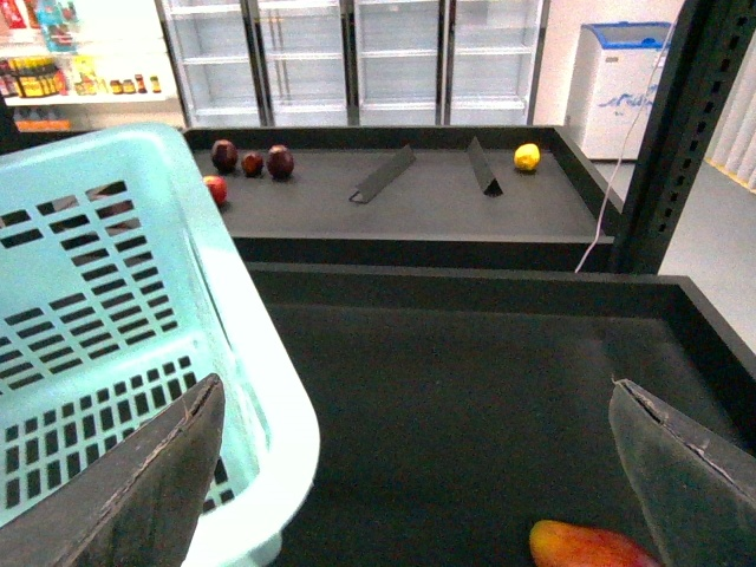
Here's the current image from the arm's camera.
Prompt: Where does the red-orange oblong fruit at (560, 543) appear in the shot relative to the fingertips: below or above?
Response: Below

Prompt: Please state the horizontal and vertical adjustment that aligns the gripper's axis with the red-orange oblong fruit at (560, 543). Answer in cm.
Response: Right by 16.2 centimetres; down by 35.5 centimetres

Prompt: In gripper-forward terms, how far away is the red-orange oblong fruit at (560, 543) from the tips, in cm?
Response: Roughly 18.3 centimetres

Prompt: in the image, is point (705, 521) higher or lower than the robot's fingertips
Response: Lower

